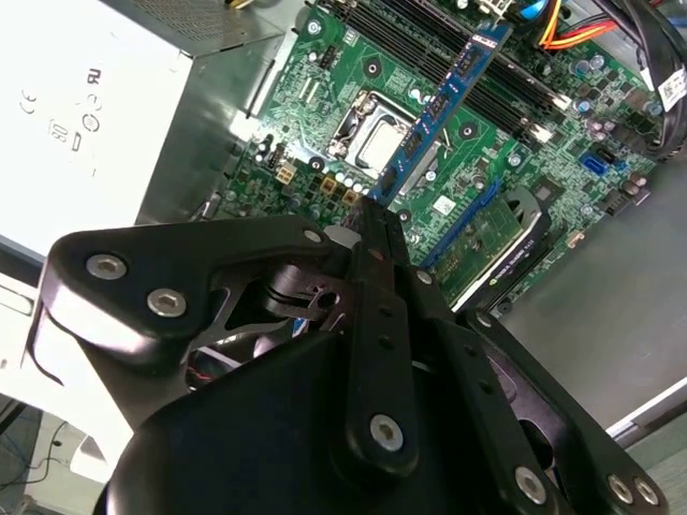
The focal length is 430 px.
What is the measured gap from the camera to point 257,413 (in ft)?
0.219

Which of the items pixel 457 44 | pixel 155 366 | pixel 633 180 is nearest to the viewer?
pixel 155 366

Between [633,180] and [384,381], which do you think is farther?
[633,180]

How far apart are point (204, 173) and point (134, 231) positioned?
0.621 ft

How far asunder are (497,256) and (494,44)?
0.404 feet

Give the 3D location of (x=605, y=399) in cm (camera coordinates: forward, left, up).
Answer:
(21.4, -13.4, -7.4)

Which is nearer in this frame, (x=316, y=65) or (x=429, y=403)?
(x=429, y=403)

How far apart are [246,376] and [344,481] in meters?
0.023

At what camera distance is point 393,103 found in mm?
275

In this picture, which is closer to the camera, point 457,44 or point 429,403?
point 429,403

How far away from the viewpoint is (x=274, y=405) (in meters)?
0.070

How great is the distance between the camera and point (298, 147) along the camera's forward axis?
30.0 cm

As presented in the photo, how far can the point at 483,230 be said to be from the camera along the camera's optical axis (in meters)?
0.277

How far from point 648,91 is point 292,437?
0.994ft

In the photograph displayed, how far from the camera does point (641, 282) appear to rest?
0.816 ft

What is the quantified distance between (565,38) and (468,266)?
0.447 feet

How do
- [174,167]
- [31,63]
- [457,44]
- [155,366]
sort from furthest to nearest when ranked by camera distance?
1. [457,44]
2. [174,167]
3. [31,63]
4. [155,366]

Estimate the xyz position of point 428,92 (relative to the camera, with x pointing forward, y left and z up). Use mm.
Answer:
(274, -56, 104)

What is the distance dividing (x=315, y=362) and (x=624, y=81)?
0.281 metres

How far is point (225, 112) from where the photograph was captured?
23.2 centimetres

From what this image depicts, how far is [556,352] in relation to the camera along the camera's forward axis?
0.923 feet

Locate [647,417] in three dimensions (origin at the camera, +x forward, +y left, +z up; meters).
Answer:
(0.190, -0.138, -0.074)

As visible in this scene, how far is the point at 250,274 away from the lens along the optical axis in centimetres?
10.3
